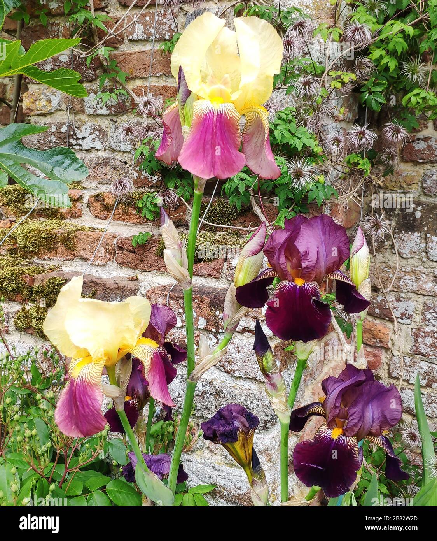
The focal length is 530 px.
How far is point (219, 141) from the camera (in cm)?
45.4
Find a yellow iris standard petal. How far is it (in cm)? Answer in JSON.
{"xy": [94, 324], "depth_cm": 46.4}
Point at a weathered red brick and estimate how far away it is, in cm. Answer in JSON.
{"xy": [155, 261], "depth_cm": 109.3}
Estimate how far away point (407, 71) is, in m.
1.18
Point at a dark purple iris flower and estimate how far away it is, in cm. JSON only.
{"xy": [345, 431], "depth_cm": 47.8}
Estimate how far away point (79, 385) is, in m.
0.46
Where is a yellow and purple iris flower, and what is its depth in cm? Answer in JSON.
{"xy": [222, 97], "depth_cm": 47.2}
